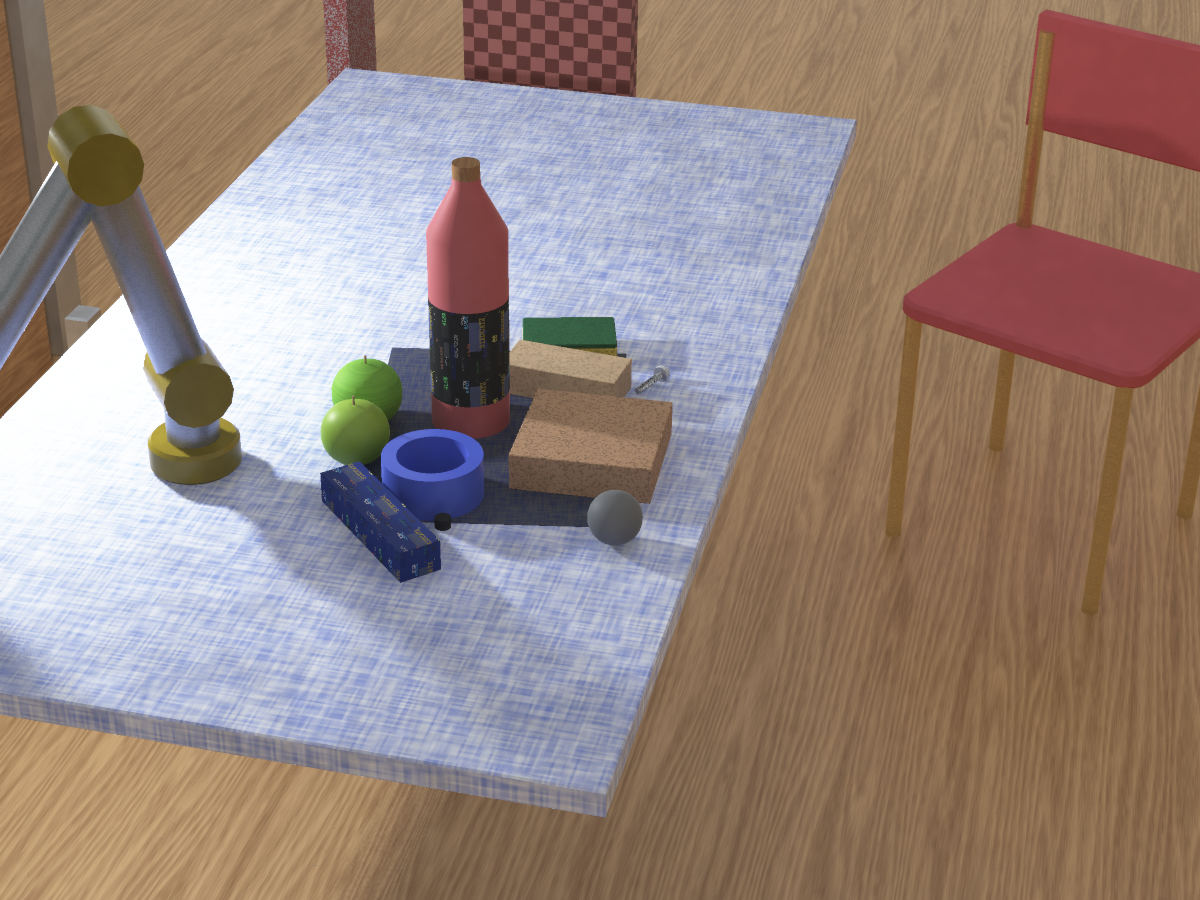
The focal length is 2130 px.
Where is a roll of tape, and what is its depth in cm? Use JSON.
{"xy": [434, 472], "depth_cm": 229.2}
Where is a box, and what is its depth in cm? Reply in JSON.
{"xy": [566, 370], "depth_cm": 241.9}
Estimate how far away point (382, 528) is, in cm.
213.4
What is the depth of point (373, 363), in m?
2.356
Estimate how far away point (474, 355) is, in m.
2.308
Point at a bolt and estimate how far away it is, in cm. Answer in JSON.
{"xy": [658, 376], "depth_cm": 246.7}
